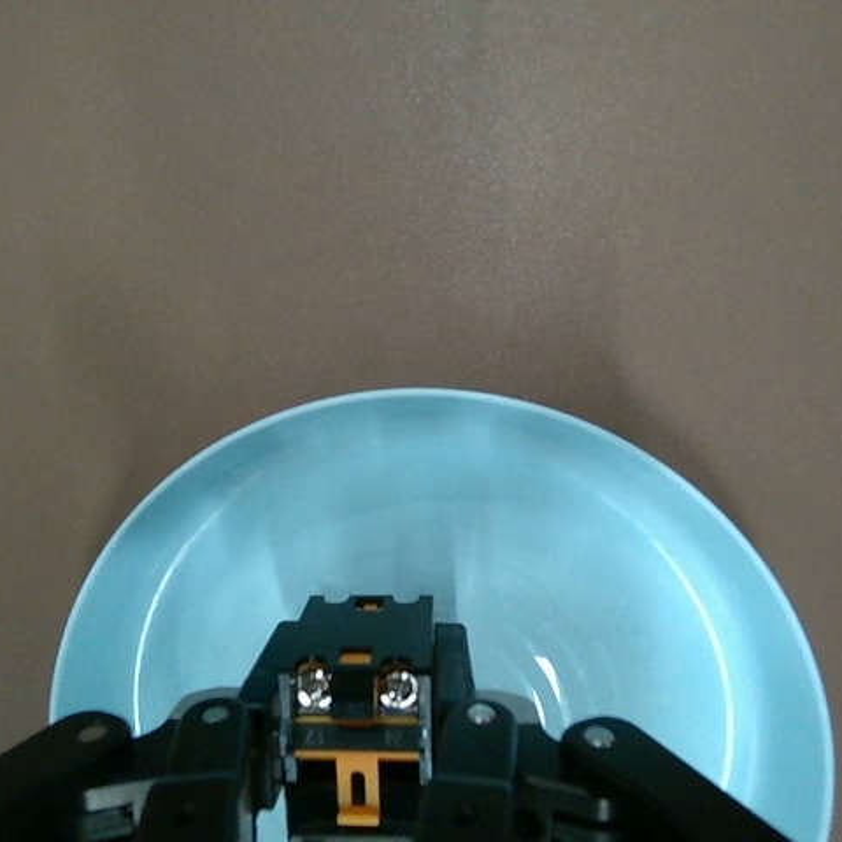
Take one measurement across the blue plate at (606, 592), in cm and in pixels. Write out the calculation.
True size ≈ 15.9 cm
Edge pixels: (119, 531), (808, 644)
Size in pixels = √((808 - 119)² + (644 - 531)²) = 698 px
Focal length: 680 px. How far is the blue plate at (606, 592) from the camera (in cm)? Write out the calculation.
Depth = focal length · true size / size in pixels = 680 · 15.9 / 698 = 15.5 cm
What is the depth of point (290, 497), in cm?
17.1
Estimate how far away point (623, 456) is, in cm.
15.5
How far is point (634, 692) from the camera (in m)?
0.170
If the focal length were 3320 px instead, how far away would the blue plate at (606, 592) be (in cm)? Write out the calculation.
Depth = focal length · true size / size in pixels = 3320 · 15.9 / 698 = 75.6 cm
